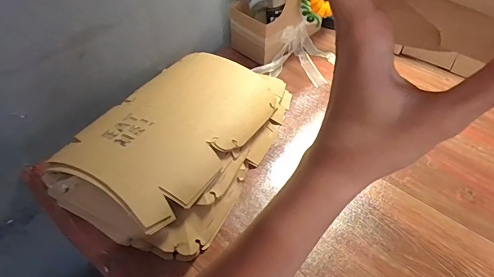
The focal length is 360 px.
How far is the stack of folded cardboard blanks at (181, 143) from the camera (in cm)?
52.3
